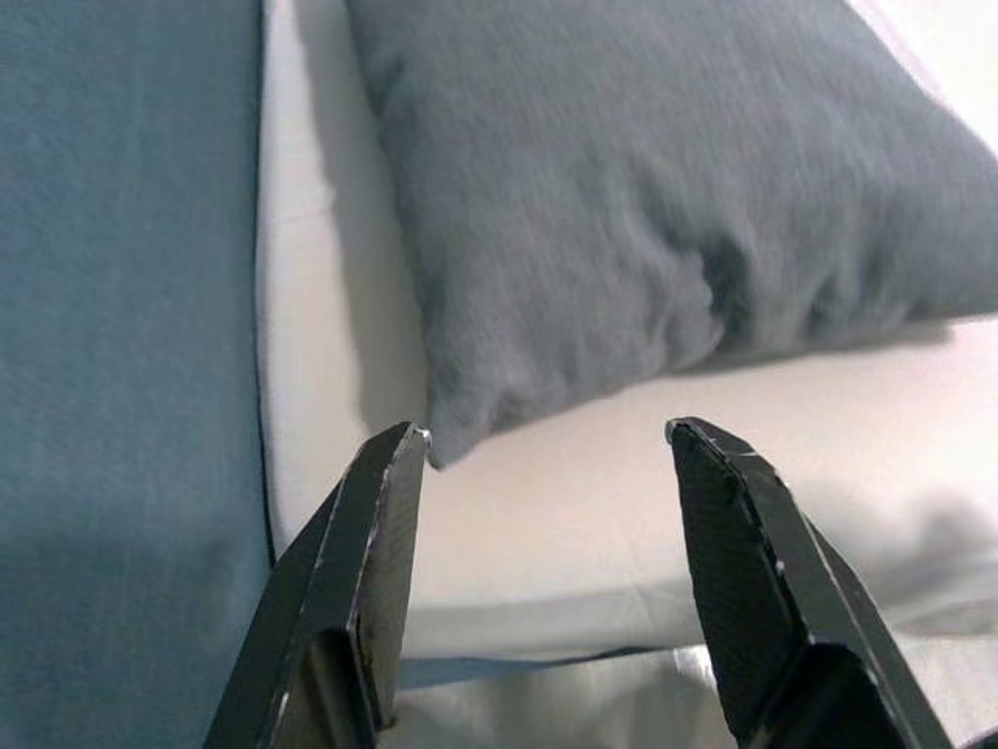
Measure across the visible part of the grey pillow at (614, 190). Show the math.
Physical span ≈ 21.4 cm
Edge pixels: (405, 230), (962, 126)
Apparent span = √((962 − 405)² + (230 − 126)²) = 567 px
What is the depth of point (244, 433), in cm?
27.6
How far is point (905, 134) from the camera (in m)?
0.229
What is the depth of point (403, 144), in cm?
25.7
